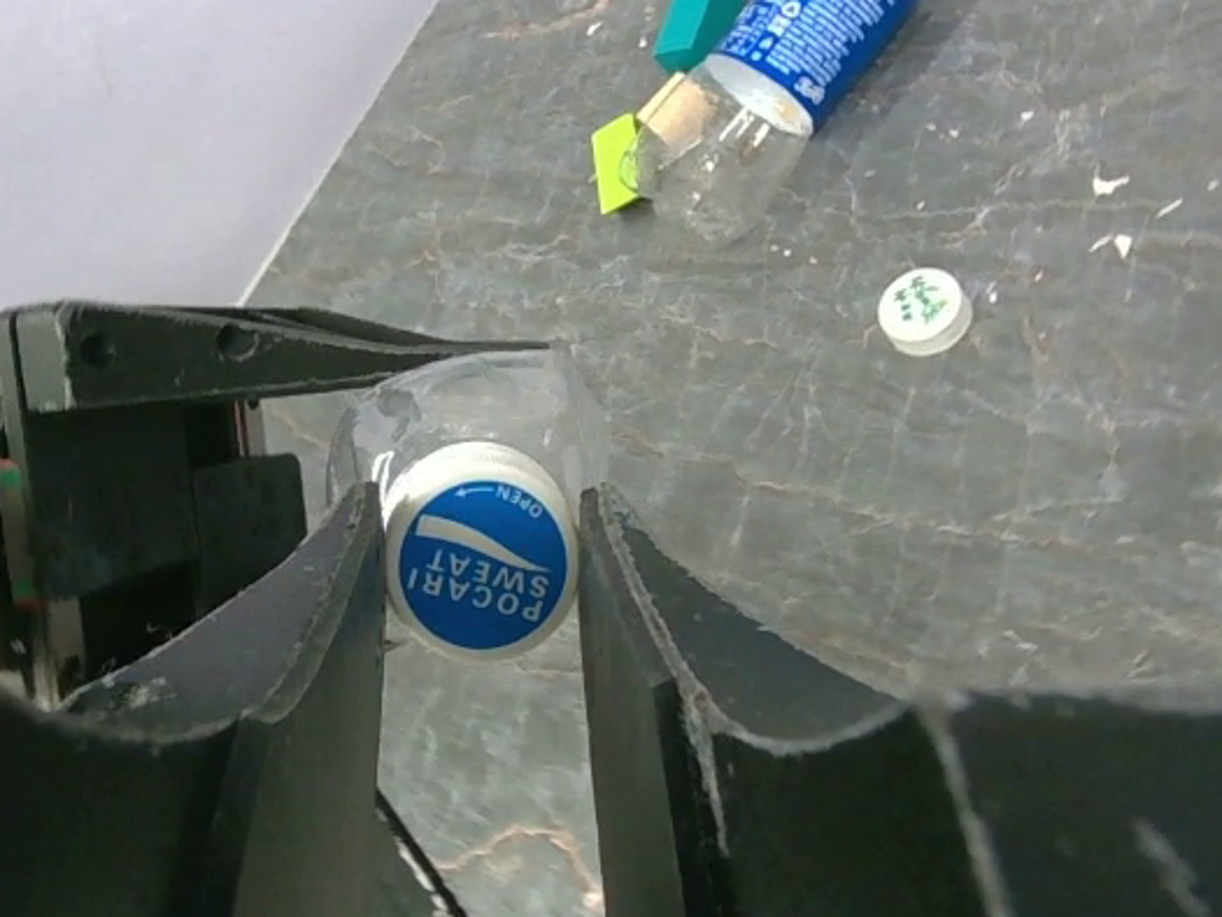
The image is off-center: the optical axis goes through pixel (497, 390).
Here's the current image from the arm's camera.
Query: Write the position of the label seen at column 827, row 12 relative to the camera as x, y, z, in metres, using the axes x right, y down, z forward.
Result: (0.129, -0.148, 0.393)
